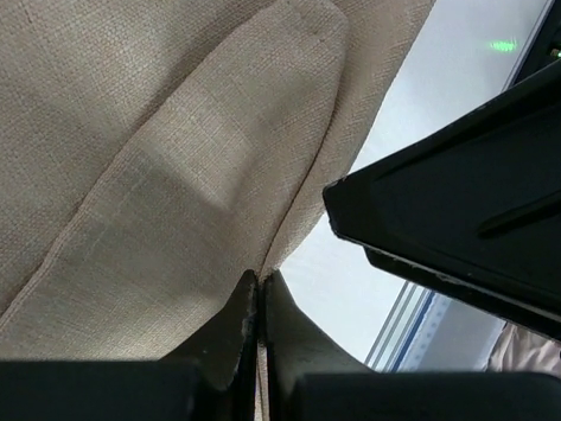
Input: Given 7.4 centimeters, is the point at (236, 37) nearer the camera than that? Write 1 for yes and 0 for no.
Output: 0
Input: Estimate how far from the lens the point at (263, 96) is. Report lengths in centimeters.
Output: 13.5 centimeters
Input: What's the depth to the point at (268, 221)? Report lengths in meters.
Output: 0.141 meters
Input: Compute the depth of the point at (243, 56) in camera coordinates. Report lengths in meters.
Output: 0.130 meters
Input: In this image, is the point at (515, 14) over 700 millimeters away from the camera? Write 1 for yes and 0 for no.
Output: 0
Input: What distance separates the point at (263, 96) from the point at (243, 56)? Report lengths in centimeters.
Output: 1.3 centimeters
